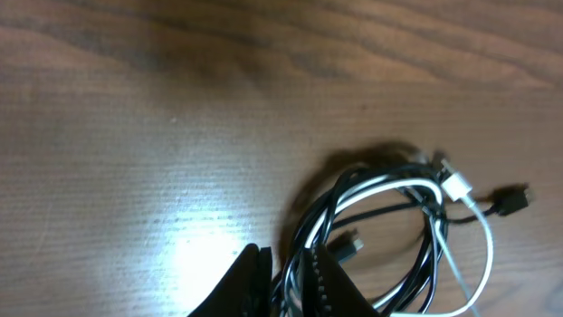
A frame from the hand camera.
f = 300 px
Ranking the surface at 138,89 and the surface at 205,200 by depth, the farther comes out as the surface at 205,200.
The surface at 443,288 lies at roughly 24.3 centimeters from the camera.
The camera is separated from the surface at 315,121 by 17.2 centimeters.
The surface at 195,244 appears at a camera distance of 17.2 centimeters.
